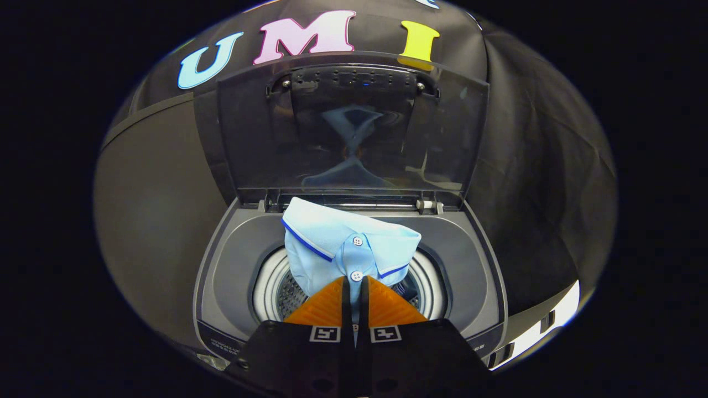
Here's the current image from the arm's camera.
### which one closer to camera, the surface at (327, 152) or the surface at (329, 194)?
The surface at (327, 152).

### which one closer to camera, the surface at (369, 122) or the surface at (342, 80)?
The surface at (342, 80).

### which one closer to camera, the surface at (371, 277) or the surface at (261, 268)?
The surface at (371, 277).

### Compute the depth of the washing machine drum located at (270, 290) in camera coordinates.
Approx. 23 cm.

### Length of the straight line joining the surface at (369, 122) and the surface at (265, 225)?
Approx. 23 cm.

